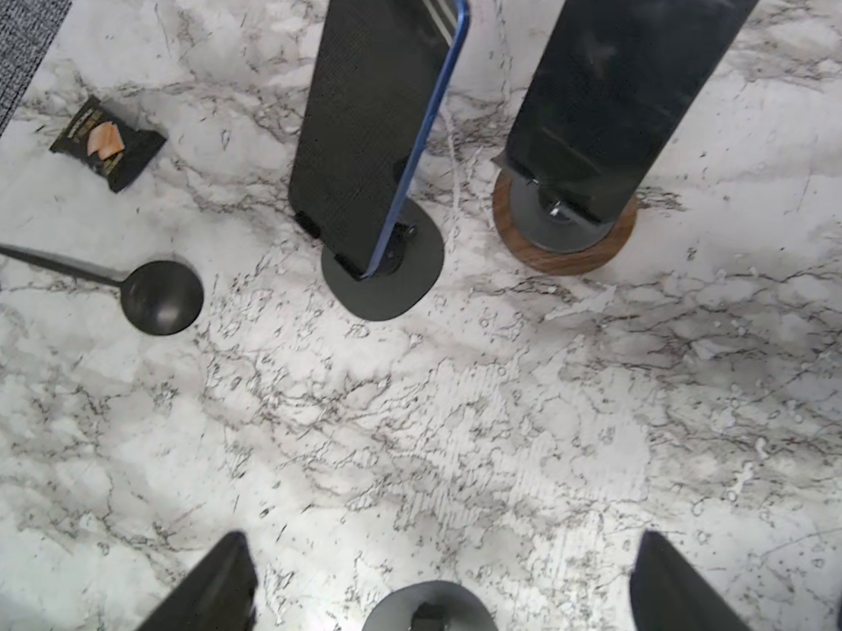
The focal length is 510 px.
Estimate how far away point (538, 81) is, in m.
0.260
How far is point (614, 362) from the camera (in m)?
0.313
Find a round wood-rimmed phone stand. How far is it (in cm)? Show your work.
Pixel: (542, 238)
Edge pixels: (493, 216), (625, 242)
Span in the image = √((625 − 493)² + (242 − 216)²) = 135 px
Actual span ≈ 8.7 cm
Distance from the camera = focal length × actual span ÷ span in the image = 510 × 8.7 ÷ 135 = 32.9 cm
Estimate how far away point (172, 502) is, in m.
0.329
